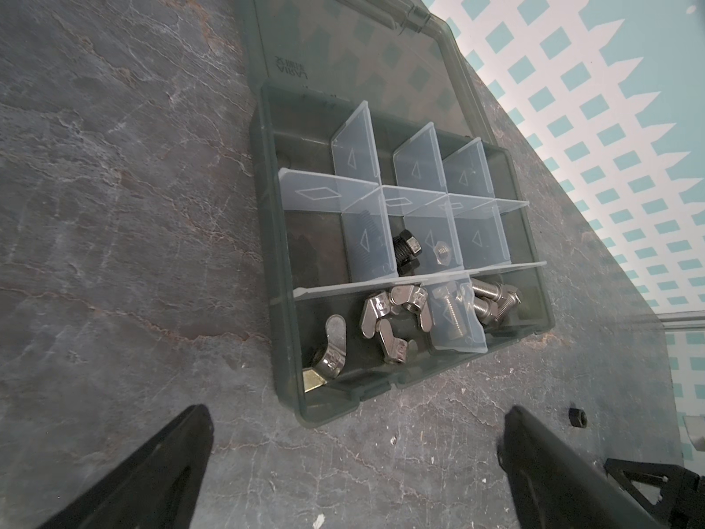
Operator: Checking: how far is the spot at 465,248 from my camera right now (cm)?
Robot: approx. 31.9 centimeters
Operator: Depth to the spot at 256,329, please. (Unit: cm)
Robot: approx. 19.8 centimeters
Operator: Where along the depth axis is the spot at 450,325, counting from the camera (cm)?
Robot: approx. 25.7 centimeters
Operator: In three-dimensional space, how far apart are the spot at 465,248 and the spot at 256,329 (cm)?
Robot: approx. 22.9 centimeters
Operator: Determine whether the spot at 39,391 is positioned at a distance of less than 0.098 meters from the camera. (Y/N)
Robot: N
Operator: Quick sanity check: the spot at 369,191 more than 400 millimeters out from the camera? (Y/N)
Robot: N
